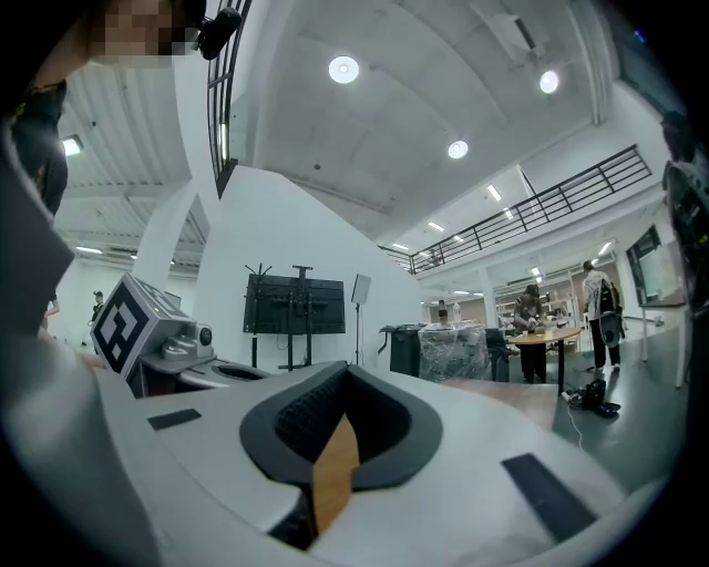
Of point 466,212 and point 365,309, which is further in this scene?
point 466,212

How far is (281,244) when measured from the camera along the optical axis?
7.548 ft

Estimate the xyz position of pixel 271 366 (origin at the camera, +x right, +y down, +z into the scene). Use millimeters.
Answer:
(-970, 1022, 1840)

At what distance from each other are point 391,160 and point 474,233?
341.2 cm

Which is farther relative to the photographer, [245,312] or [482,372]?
[245,312]

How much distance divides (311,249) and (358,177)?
14.156ft

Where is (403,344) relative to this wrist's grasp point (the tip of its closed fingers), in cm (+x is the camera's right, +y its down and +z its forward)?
(66.8, 72.3, 187.7)

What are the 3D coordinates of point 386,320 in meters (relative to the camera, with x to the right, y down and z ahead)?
(0.602, 0.646, 2.812)

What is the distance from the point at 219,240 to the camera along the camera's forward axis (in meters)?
1.902

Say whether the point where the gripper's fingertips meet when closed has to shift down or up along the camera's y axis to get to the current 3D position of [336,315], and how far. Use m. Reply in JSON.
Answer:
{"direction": "down", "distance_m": 0.353}

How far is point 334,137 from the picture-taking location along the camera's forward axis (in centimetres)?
393.0

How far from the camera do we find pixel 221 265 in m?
1.852

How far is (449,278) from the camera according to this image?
16.098 feet

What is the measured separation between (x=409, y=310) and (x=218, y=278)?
125.20 inches

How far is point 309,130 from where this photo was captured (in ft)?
11.967

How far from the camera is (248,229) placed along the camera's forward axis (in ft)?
6.953

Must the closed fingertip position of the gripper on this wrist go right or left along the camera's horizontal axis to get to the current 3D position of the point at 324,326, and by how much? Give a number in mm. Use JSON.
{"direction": "left", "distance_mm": 318}

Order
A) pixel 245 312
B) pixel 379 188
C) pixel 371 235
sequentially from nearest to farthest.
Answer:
pixel 245 312 < pixel 379 188 < pixel 371 235

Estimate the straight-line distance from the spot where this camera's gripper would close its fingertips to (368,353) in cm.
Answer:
261.0

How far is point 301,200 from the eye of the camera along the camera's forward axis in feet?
8.701

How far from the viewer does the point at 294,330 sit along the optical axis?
1800 millimetres

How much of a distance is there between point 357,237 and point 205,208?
7.731ft

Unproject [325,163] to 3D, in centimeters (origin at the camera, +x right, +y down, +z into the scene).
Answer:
(-83.4, -388.4, 475.5)

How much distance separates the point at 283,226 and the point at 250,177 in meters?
1.114

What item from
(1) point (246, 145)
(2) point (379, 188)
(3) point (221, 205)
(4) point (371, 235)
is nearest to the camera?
(3) point (221, 205)

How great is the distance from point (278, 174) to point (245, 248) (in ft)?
5.148

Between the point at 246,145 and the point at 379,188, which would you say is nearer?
the point at 246,145
